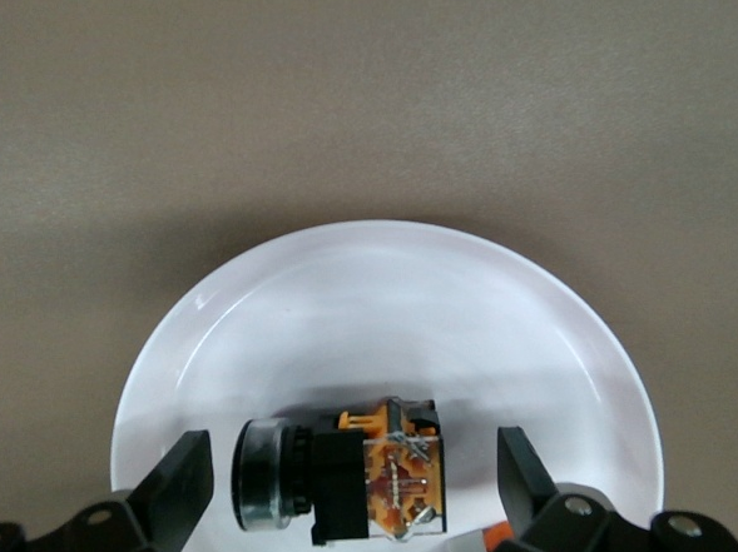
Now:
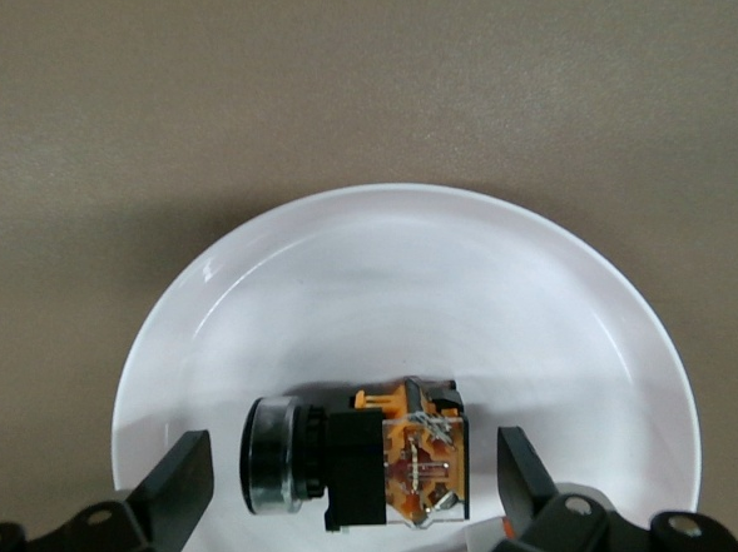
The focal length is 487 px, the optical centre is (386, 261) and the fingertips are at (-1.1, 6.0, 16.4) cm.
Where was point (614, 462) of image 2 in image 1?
[583, 470]
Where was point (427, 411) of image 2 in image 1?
[406, 430]
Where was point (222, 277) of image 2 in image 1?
[215, 304]
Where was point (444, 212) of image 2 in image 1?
[422, 244]
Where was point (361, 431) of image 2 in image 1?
[343, 450]
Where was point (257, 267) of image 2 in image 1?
[248, 295]
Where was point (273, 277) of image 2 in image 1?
[264, 304]
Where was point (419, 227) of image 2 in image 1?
[399, 258]
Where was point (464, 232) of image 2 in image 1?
[440, 262]
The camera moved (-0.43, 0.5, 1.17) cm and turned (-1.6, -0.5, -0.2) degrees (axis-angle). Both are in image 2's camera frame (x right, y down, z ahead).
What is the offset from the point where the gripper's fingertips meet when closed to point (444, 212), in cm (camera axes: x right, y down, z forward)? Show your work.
Match in image 1: (422, 244)
Lens distortion: small
Corrected for the turn = (422, 244) rotated by (1.6, 0.5, 0.2) degrees = (426, 230)
Shift in x = 426 - 444 = -18 px
Pixels from centre = 426 - 386 = 40 px
Depth = (focal length * move right - pixels from centre * move ahead) / shift = (487 * (-0.43) - 40 * 1.17) / (-18) = (-209.41 - 46.8) / (-18) = -256.21 / (-18) = 14.2 cm
Right of the camera = (x - centre x) * depth / focal length = (444 - 386) * 14.2 / 487 = 1.7 cm
Down from the camera = (y - centre y) * depth / focal length = (212 - 261) * 14.2 / 487 = -1.4 cm
Offset = (right, down, depth) - fingertips = (1.7, -1.4, 14.2) - (-1.1, 6.0, 16.4) = (2.8, -7.4, -2.2) cm
Between the fingers? no
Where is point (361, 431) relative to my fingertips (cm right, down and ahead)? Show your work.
Match in image 1: (343, 450)
Lens distortion: small, but the point shifts too little to triangulate reliably
Estimated depth: about 14.3 cm
Right of the camera = (x - centre x) * depth / focal length = (361 - 386) * 14.3 / 487 = -0.7 cm
Down from the camera = (y - centre y) * depth / focal length = (431 - 261) * 14.3 / 487 = 5.0 cm
Offset = (right, down, depth) - fingertips = (-0.7, 5.0, 14.3) - (-1.1, 6.0, 16.4) = (0.4, -1.0, -2.1) cm
Between the fingers? maybe
